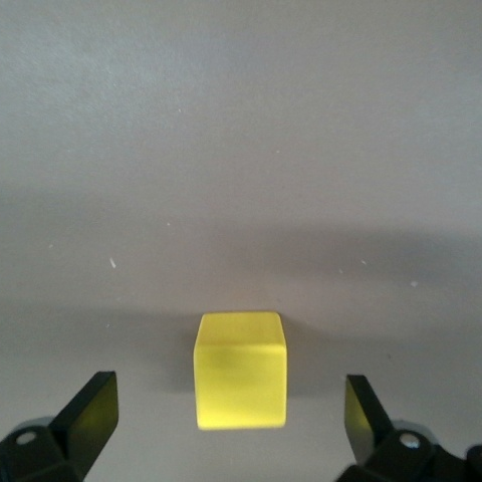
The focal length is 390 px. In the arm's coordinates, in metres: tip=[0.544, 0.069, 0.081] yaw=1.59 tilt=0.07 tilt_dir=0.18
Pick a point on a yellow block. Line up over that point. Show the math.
Yellow block: pixel (241, 348)
Going straight down, the gripper lands at: (239, 330)
Offset right in the picture ≈ 0.002 m
Offset up in the picture ≈ -0.004 m
Picture right, in the arm's axes = (cos(yaw), sin(yaw)) = (cos(1.59), sin(1.59)) = (-0.019, 1.000)
Picture up, in the arm's axes = (-sin(yaw), cos(yaw)) = (-1.000, -0.019)
Move = offset right * picture right + offset up * picture up = 0.002 * (-0.019, 1.000) + (-0.004) * (-1.000, -0.019) = (0.004, 0.002) m
Goal = tip + move = (0.544, 0.069) + (0.004, 0.002) = (0.548, 0.071) m
Length of the move = sqrt(0.004^2 + 0.002^2) = 0.004 m
Lined up to begin with (within 0.02 m)? 0.004 < 0.02, so yes
